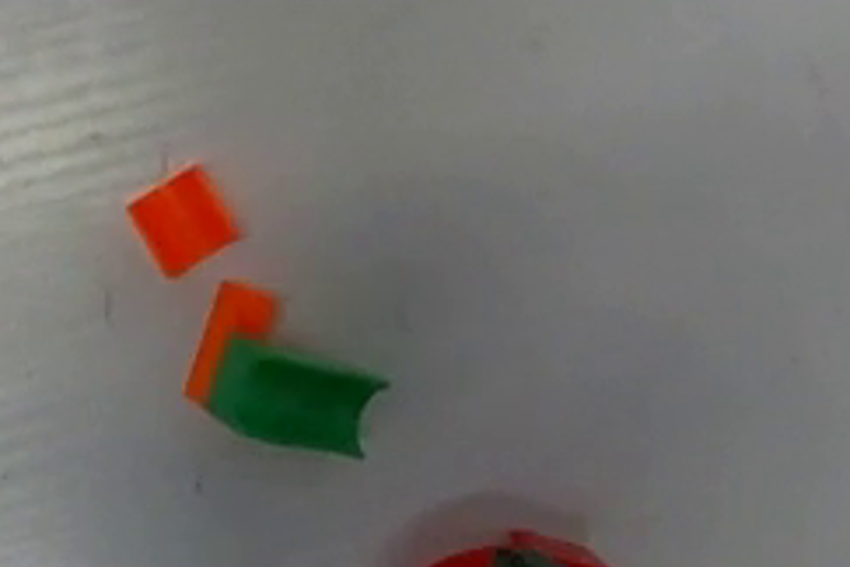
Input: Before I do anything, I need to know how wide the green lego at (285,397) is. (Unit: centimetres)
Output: Best guess: 1.6 cm.
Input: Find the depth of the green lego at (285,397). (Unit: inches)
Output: Estimated at 9.9 in.
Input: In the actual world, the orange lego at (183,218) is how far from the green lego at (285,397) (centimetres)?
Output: Best guess: 3.9 cm.
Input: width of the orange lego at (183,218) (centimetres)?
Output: About 1.7 cm, judging by the image.
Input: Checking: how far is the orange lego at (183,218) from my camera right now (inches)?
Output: The depth is 10.1 in.
